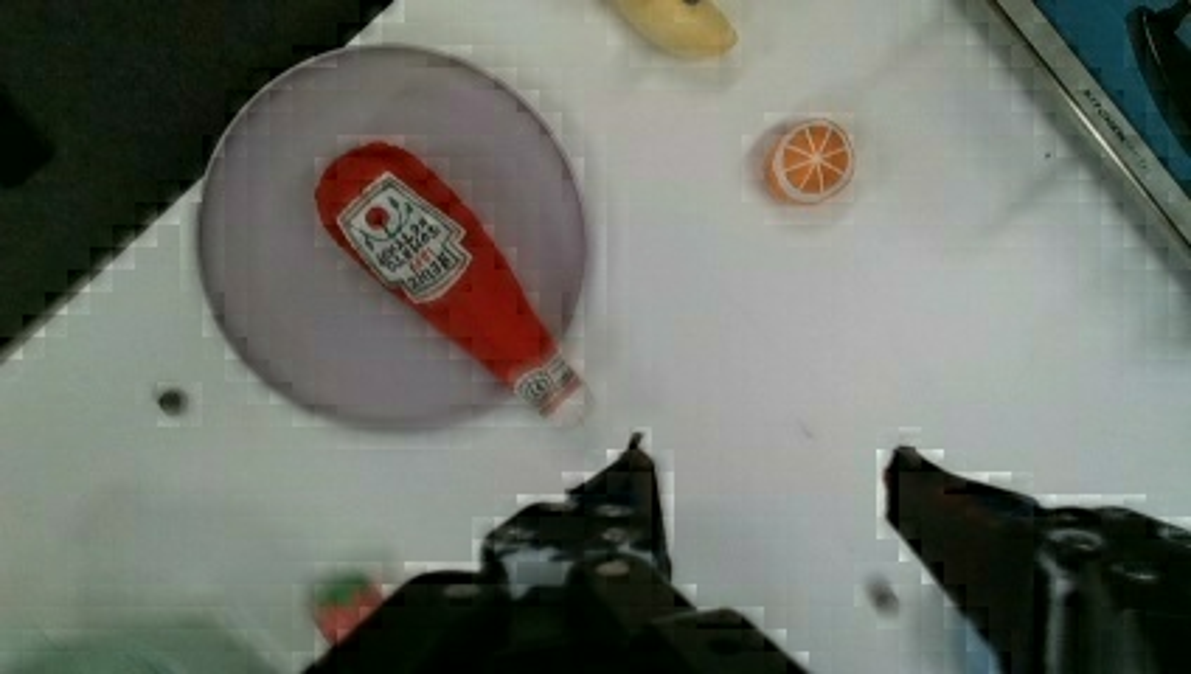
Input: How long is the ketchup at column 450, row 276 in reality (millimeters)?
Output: Around 204 millimeters, longest side.
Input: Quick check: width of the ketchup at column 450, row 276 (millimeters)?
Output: Roughly 58 millimeters.
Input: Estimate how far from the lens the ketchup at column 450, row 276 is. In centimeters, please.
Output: Estimated at 50.6 centimeters.
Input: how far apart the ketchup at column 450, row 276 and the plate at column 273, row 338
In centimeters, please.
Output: About 13.3 centimeters, straight-line.
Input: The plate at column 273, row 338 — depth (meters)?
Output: About 0.550 meters.
